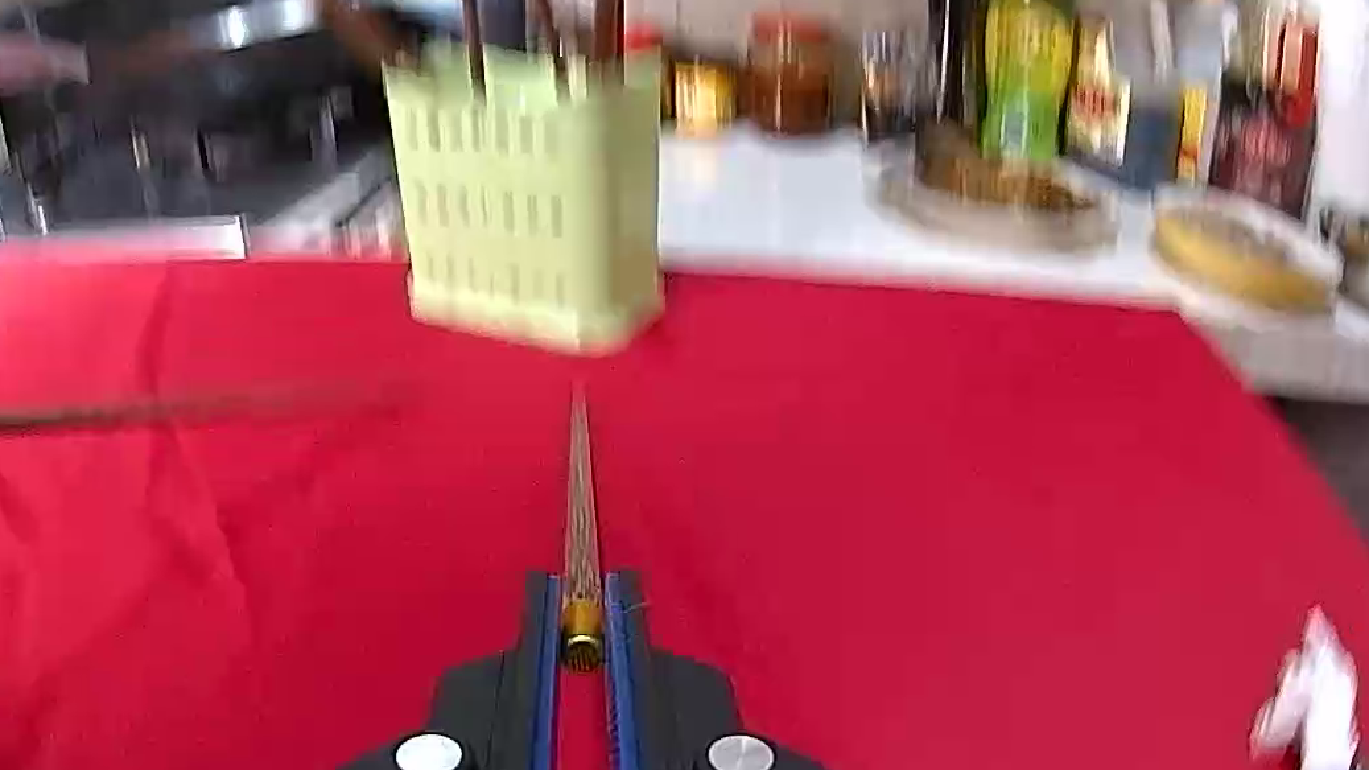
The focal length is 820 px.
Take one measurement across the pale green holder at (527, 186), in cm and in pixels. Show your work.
Physical size ≈ 14.1 cm
Edges: (401, 200), (656, 198)
Size in the image = √((656 - 401)² + (200 - 198)²) = 255 px
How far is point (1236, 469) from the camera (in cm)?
29.4
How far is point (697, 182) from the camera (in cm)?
68.3
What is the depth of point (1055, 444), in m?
0.325
